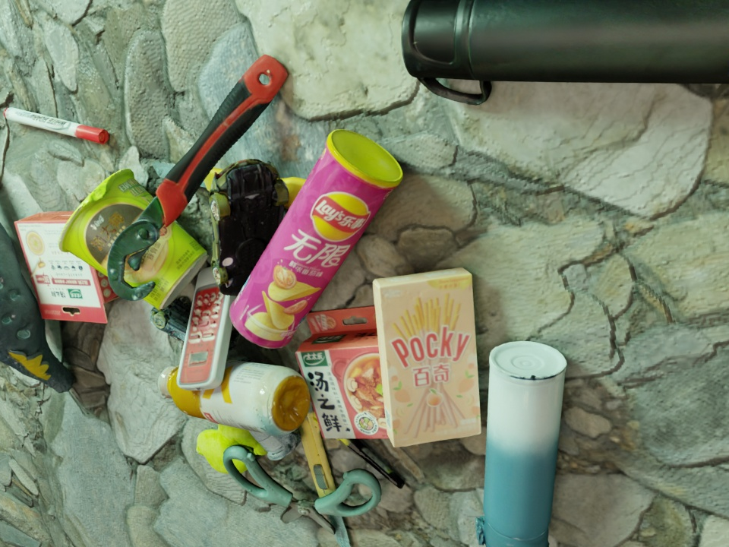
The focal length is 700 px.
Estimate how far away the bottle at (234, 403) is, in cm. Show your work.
Opposite edges: (157, 383), (310, 405)
Actual size parallel to the image plane ≈ 16.2 cm
Size in the image = √((310 - 157)² + (405 - 383)²) = 155 px
Depth = focal length · actual size / size in the image = 700 · 16.2 / 155 = 73.2 cm
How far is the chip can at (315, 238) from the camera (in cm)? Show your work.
Opposite edges: (374, 141), (258, 344)
Actual size parallel to the image plane ≈ 21.3 cm
Size in the image = √((374 - 258)² + (344 - 141)²) = 234 px
Depth = focal length · actual size / size in the image = 700 · 21.3 / 234 = 63.7 cm
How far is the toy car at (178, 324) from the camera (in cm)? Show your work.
Opposite edges: (168, 305), (233, 348)
Actual size parallel to the image plane ≈ 8.7 cm
Size in the image = √((233 - 168)² + (348 - 305)²) = 78 px
Depth = focal length · actual size / size in the image = 700 · 8.7 / 78 = 78.1 cm
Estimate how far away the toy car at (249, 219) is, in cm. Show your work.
Opposite edges: (233, 163), (237, 294)
Actual size parallel to the image plane ≈ 12.5 cm
Size in the image = √((237 - 233)² + (294 - 163)²) = 131 px
Depth = focal length · actual size / size in the image = 700 · 12.5 / 131 = 66.8 cm
